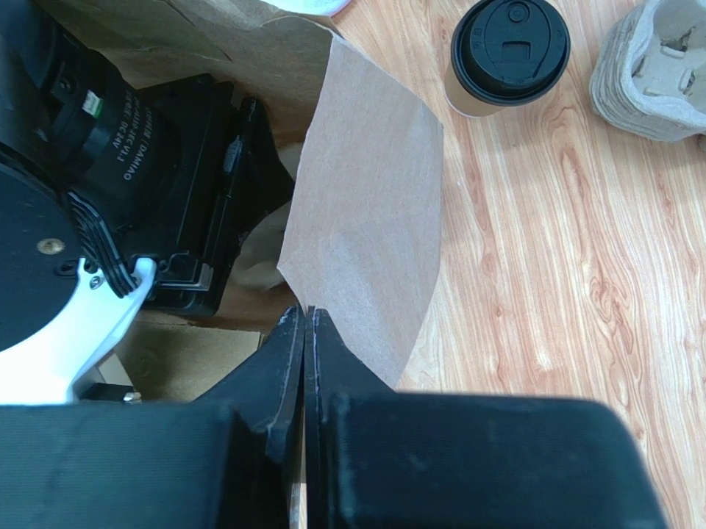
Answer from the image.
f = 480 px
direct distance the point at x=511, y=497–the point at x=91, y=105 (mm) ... 157
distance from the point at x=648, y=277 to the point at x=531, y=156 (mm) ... 165
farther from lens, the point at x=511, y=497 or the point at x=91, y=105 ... point at x=91, y=105
